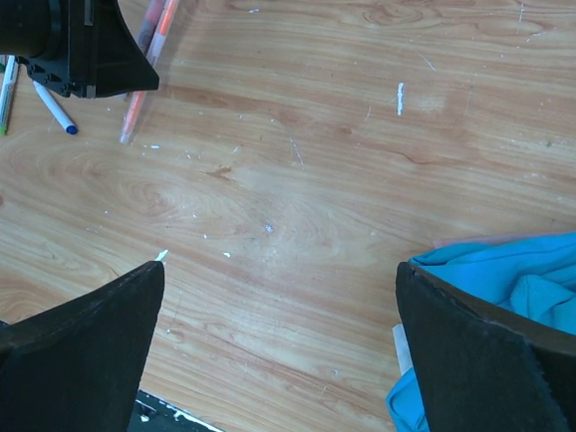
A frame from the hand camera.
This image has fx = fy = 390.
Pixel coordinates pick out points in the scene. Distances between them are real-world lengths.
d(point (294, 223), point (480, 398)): 233 millimetres.
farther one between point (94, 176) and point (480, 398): Point (94, 176).
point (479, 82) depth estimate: 287 millimetres.
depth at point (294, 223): 314 millimetres.
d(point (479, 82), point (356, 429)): 273 millimetres.
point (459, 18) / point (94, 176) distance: 349 millimetres.
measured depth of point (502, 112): 280 millimetres.
